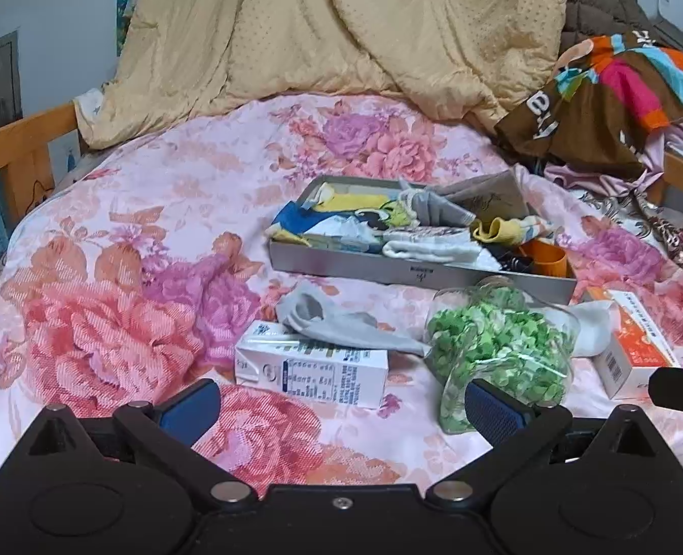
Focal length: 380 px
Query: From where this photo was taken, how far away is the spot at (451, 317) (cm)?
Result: 30.5 cm
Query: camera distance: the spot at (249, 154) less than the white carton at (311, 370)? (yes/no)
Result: No
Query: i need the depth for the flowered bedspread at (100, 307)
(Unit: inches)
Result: 9.3 in
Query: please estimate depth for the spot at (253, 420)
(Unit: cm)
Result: 22.7 cm
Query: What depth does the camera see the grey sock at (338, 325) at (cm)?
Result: 27.9 cm
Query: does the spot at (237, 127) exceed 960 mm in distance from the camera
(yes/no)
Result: No
